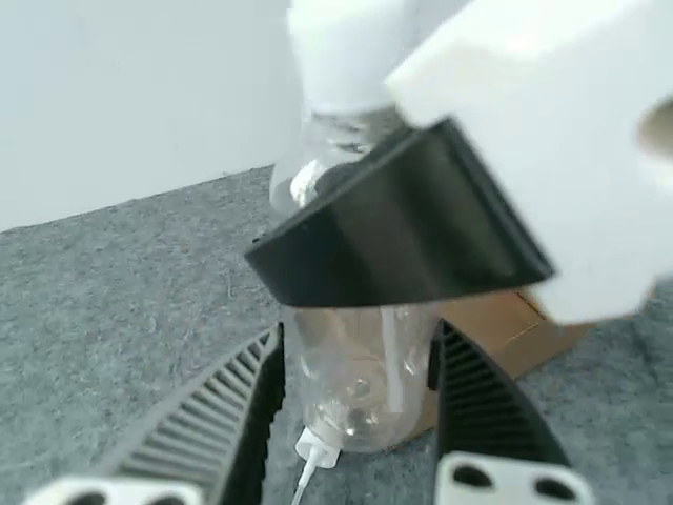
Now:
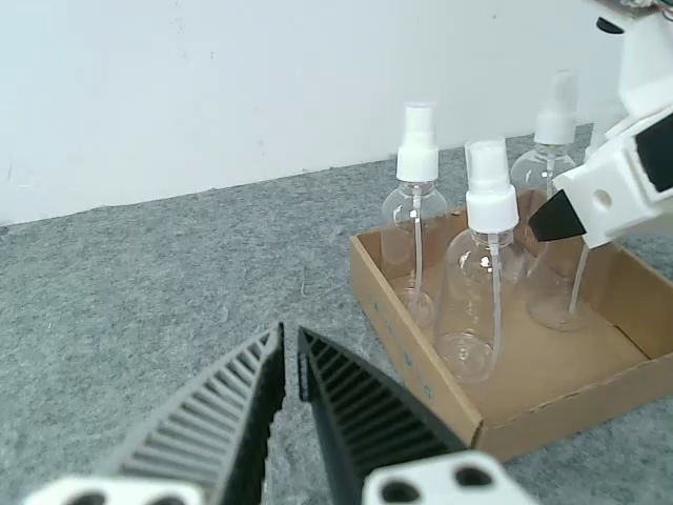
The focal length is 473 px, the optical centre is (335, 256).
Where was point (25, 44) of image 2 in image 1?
out of view
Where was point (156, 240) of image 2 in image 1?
[75, 257]
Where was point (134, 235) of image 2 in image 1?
[51, 254]
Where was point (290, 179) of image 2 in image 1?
[211, 183]
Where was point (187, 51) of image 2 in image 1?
[89, 61]
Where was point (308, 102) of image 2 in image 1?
[222, 105]
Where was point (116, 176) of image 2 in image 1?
[27, 195]
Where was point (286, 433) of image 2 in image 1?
hidden
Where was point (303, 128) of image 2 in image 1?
[220, 132]
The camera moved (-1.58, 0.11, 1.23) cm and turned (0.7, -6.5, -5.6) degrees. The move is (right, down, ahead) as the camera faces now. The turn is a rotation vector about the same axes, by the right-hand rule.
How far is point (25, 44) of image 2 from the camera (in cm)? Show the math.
Same point in image 1: out of view, so can't triangulate
Estimated depth ≈ 36.7 cm
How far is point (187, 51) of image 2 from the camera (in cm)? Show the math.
Same point in image 1: (89, 61)
Lens distortion: small
With the camera's turn undone = (89, 61) rotated by (-0.7, 6.5, 5.6) degrees = (173, 58)
Parallax in x = 173 - 187 = -14 px
Pixels from centre = 173 - 335 = -162 px
Depth = (focal length · move right - pixels from centre · move ahead) / parallax = (473 · (-1.58) - (-162) · 1.23) / (-14) = (-747.34 - (-199.26)) / (-14) = -548.08 / (-14) = 39.1 cm
